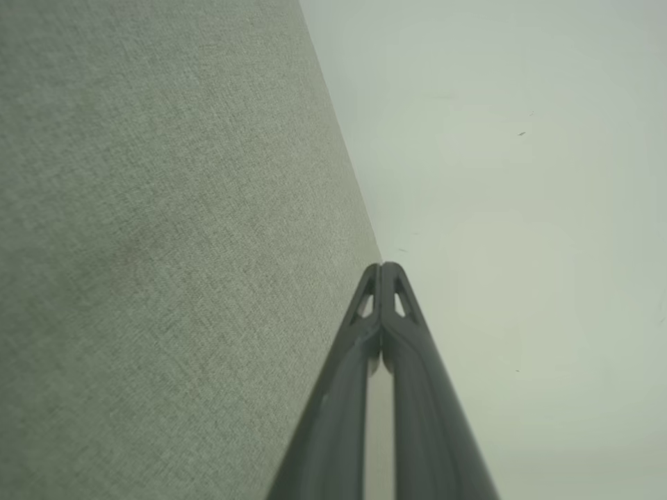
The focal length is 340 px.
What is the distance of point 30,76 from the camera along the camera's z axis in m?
0.14

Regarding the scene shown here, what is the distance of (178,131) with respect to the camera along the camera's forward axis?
0.19 m

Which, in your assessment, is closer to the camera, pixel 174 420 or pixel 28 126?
pixel 28 126

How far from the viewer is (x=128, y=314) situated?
0.15 metres

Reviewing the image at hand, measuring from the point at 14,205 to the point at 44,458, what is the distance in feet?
0.28

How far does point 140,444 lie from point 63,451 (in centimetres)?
2.9

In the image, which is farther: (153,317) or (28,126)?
(153,317)

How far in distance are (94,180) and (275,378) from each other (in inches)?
5.90

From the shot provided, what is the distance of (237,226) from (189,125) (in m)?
0.06

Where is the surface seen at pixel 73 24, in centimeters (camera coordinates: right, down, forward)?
(-10.8, -9.5, 15.2)

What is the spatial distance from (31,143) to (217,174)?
90 mm

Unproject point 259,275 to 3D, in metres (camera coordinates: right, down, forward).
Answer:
(-0.048, 0.017, 0.231)

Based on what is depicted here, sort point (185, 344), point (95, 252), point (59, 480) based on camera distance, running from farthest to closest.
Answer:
point (185, 344) → point (95, 252) → point (59, 480)

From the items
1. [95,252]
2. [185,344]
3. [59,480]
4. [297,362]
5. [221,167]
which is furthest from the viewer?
[297,362]

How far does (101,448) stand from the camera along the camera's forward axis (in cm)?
13.3

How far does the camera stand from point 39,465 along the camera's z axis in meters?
0.12

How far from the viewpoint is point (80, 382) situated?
132 millimetres

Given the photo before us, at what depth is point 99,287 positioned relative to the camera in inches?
5.66

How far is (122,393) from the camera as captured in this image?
144 mm

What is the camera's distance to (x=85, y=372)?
0.13m

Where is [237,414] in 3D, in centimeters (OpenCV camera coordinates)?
(-5.3, 9.2, 19.1)

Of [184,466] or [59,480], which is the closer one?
[59,480]

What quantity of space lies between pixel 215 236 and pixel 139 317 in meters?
0.06
